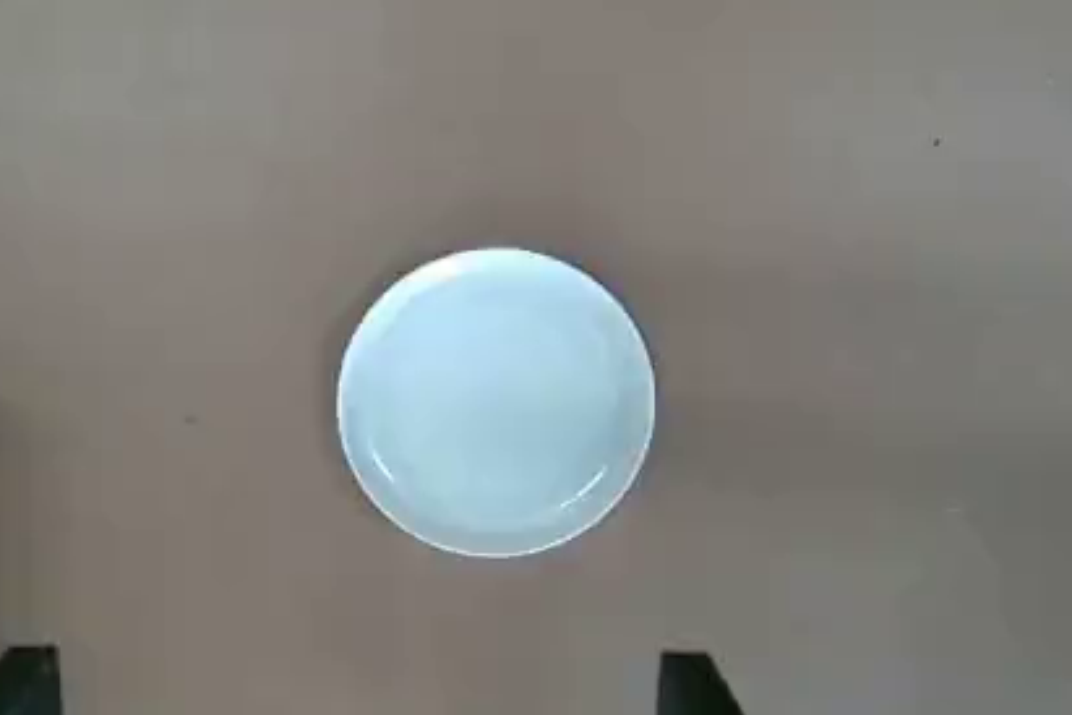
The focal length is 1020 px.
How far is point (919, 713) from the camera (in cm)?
64.3
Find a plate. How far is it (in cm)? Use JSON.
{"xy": [494, 374], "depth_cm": 59.5}
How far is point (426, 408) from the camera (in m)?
0.599
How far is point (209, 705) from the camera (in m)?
0.645
